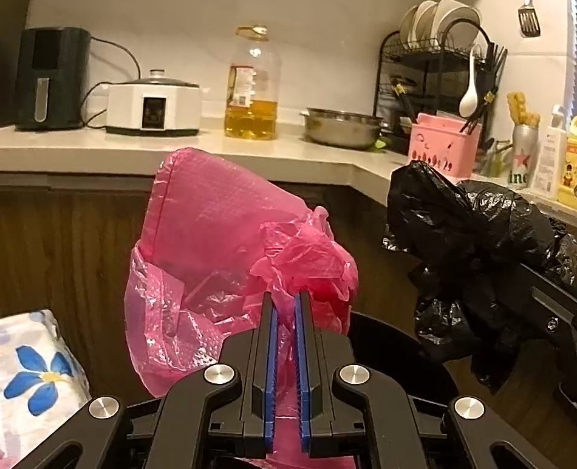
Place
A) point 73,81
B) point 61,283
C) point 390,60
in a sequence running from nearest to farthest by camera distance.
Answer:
point 61,283 → point 73,81 → point 390,60

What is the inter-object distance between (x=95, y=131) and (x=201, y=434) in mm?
1018

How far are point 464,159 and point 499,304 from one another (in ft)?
2.239

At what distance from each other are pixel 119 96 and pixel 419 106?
94.2cm

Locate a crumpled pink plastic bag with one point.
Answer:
[206, 263]

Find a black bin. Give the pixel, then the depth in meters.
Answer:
[388,342], 0.332 meters

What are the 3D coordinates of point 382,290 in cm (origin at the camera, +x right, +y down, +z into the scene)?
(17.7, 10.7, 68.2)

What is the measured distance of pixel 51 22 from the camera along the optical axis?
90.8 cm

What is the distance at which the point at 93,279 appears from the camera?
71.8 cm

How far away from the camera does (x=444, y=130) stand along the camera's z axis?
72.0cm

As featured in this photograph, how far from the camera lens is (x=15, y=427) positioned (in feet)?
0.726

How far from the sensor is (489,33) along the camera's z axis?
988mm

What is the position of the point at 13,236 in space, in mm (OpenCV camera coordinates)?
(-588, 14, 635)

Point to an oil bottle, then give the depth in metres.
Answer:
(252, 84), 0.981 metres

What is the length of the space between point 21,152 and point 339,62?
1.086 meters

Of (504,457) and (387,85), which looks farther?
(387,85)

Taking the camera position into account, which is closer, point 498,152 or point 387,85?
point 498,152

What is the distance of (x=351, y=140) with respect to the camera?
1.092 meters

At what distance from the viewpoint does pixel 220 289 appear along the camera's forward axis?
13.9cm

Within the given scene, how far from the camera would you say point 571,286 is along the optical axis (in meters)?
0.113
